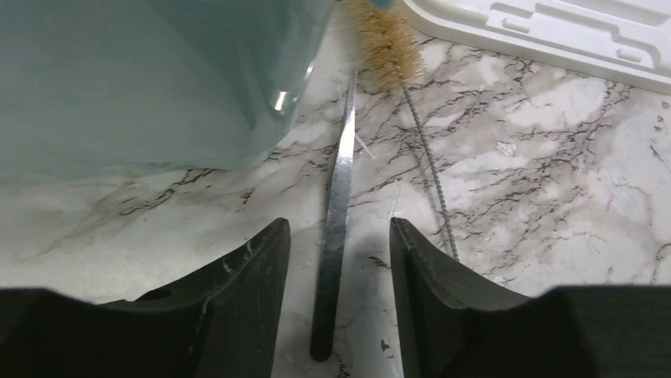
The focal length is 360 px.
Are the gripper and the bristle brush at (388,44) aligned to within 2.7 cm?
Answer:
No.
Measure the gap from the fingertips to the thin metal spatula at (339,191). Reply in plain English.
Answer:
Around 2.0 cm, I'd say.
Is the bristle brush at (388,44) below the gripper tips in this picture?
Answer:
No.
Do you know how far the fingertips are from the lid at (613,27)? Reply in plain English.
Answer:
About 19.5 cm.
